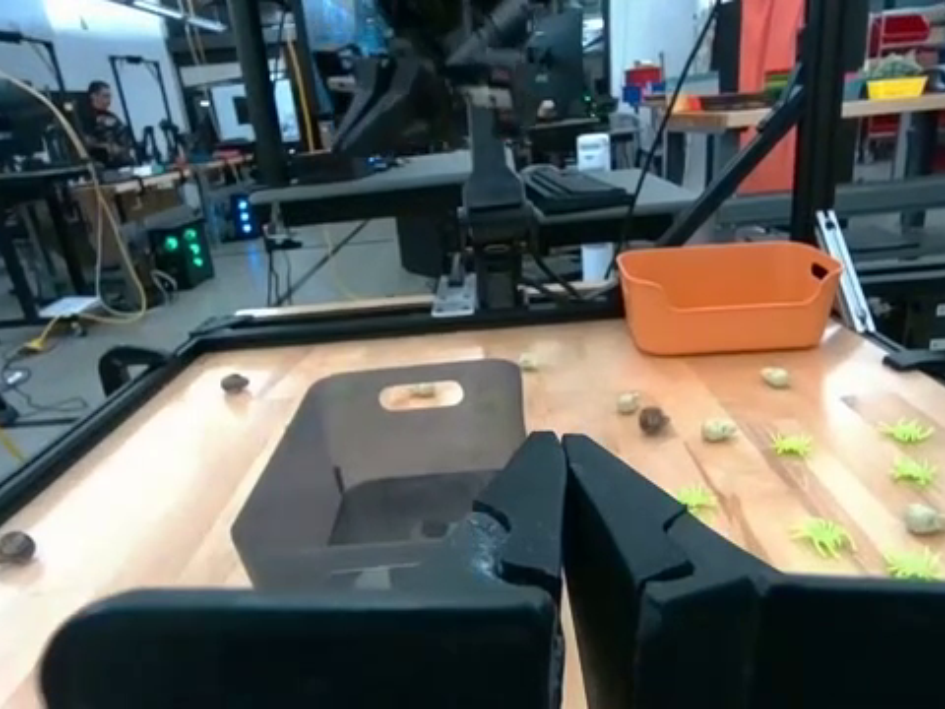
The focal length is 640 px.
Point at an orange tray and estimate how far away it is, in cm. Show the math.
Location: (695, 318)
Endpoints: (626, 303), (835, 292)
Apparent size = sqrt((835 - 626)^2 + (303 - 292)^2) = 209 px
Actual size ≈ 19.5 cm
Distance = focal length * actual size / apparent size = 640 * 19.5 / 209 = 59.7 cm
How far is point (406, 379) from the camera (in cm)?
44.1
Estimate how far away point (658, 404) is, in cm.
54.0
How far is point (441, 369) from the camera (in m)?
0.439
